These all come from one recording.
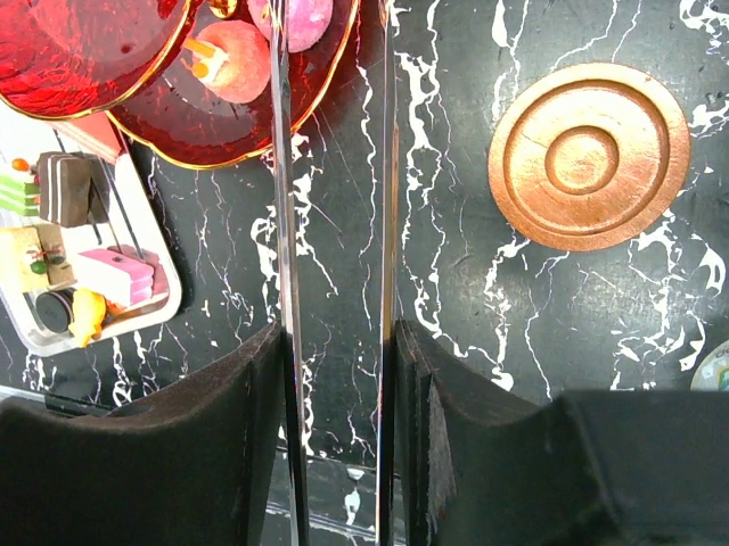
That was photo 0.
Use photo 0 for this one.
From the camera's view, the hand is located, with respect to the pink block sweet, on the right.
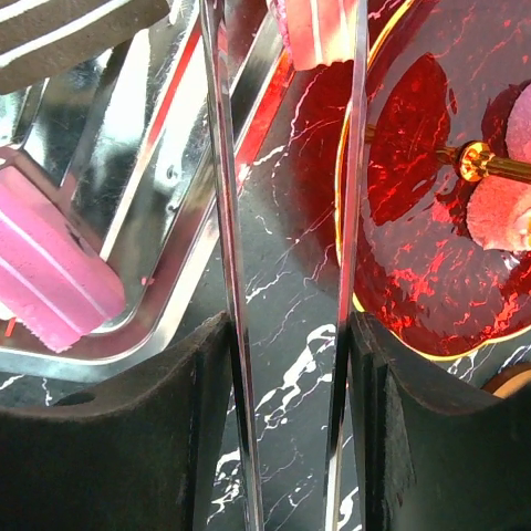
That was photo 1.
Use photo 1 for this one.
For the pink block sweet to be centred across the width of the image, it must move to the right.
